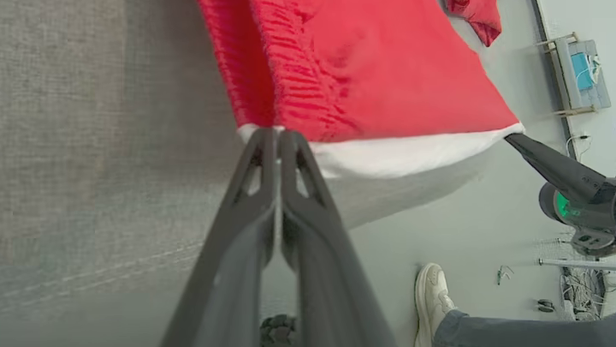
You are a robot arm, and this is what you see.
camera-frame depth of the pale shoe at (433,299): Around 0.93 m.
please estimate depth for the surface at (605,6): Its depth is about 2.67 m.
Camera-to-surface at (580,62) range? About 2.72 m from the camera.
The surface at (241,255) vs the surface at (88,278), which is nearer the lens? The surface at (241,255) is closer.
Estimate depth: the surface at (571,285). It's 2.08 m away.
